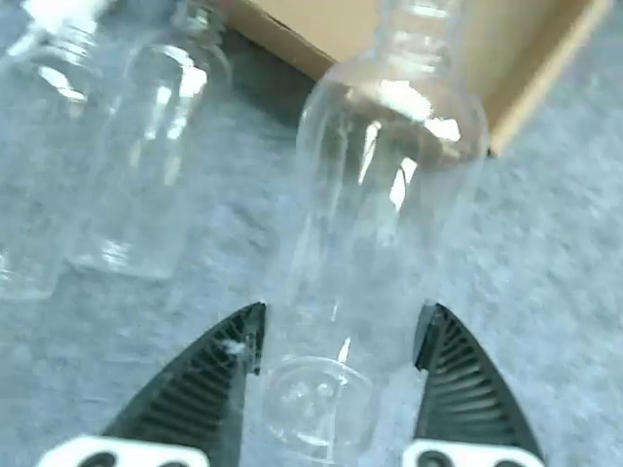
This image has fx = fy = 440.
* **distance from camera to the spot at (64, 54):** 0.177 m.
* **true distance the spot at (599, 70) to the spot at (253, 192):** 0.162 m.
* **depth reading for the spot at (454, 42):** 0.192 m.
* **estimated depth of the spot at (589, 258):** 0.196 m.
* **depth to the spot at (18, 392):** 0.194 m.
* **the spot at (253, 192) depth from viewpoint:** 0.194 m.
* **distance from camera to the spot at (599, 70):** 0.195 m.
